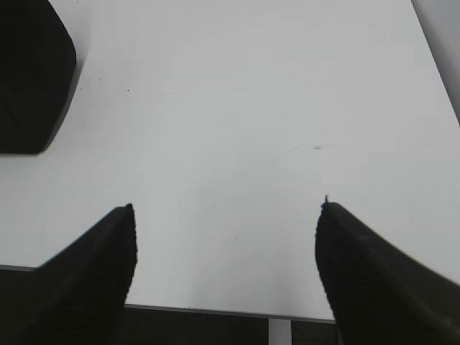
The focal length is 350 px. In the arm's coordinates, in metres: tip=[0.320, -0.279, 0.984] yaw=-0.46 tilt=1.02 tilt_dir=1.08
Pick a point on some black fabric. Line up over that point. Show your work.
Black fabric: at (37, 55)
Spot straight below the gripper: (215, 329)
Error right in the picture ≈ -0.175 m
Error up in the picture ≈ 0.236 m
Picture right, in the arm's axes = (cos(yaw), sin(yaw)) = (cos(-0.46), sin(-0.46)) = (0.896, -0.444)
Picture up, in the arm's axes = (-sin(yaw), cos(yaw)) = (0.444, 0.896)
Move = error right × picture right + error up × picture up = -0.175 × (0.896, -0.444) + 0.236 × (0.444, 0.896) = (-0.052, 0.289) m
New position = tip + move = (0.320, -0.279) + (-0.052, 0.289) = (0.268, 0.010) m
Distance to move = √((-0.052)² + 0.289²) = 0.294 m
Lined up before the move (within 0.02 m)? 0.294 ≥ 0.02, so no
